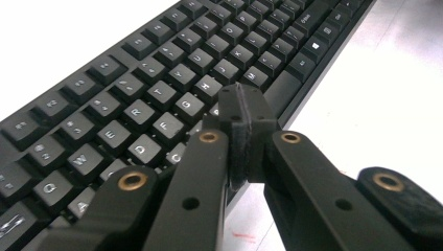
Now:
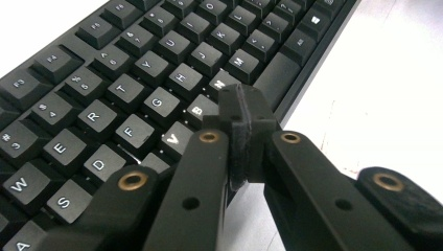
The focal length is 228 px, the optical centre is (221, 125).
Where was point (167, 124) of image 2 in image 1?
[193, 122]
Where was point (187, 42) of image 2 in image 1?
[210, 58]
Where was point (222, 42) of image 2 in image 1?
[238, 59]
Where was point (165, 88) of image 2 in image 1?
[192, 93]
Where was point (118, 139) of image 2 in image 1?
[154, 131]
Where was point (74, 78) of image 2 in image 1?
[121, 82]
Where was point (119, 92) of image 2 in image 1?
[156, 94]
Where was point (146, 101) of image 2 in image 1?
[177, 103]
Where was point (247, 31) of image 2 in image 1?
[259, 52]
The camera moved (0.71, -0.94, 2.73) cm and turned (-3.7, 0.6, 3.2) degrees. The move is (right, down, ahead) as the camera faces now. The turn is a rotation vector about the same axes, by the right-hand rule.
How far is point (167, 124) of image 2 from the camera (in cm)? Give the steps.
Match in image 1: (193, 122)
Lens distortion: small
Corrected for the turn = (193, 122) rotated by (3.7, -0.6, -3.2) degrees = (190, 109)
Shift in x = 190 - 167 = 23 px
Pixels from centre = 190 - 221 = -31 px
Depth = (focal length * move right - pixels from centre * move ahead) / shift = (228 * 0.71 - (-31) * 2.73) / 23 = (161.88 - (-84.63)) / 23 = 246.51 / 23 = 10.7 cm
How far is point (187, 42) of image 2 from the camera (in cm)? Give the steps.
Match in image 1: (210, 58)
Lens distortion: small
Corrected for the turn = (210, 58) rotated by (3.7, -0.6, -3.2) degrees = (203, 42)
Shift in x = 203 - 187 = 16 px
Pixels from centre = 203 - 221 = -18 px
Depth = (focal length * move right - pixels from centre * move ahead) / shift = (228 * 0.71 - (-18) * 2.73) / 16 = (161.88 - (-49.14)) / 16 = 211.02 / 16 = 13.2 cm
